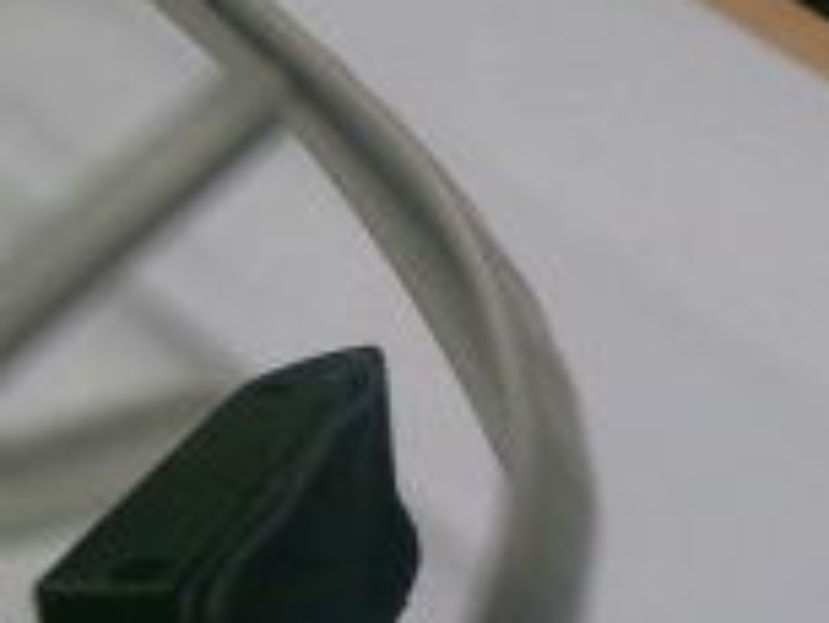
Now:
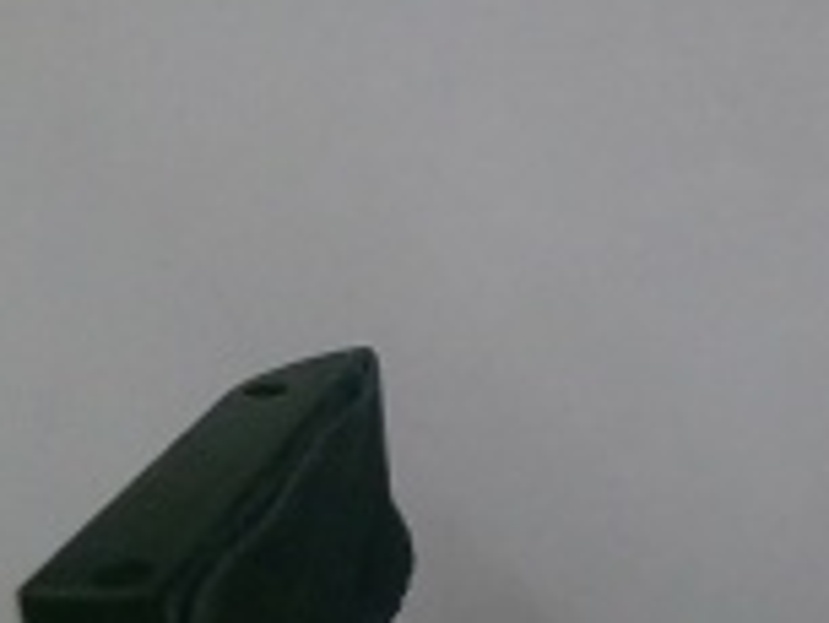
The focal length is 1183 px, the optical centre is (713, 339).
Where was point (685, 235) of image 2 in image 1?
hidden
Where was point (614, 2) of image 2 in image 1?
hidden
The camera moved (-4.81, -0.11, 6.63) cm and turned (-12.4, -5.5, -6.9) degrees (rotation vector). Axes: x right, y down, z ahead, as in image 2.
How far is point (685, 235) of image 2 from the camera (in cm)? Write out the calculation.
In image 1: hidden, so can't triangulate
Estimated depth ~ 18.0 cm
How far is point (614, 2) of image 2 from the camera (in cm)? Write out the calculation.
In image 1: hidden, so can't triangulate
Estimated depth ~ 20.5 cm
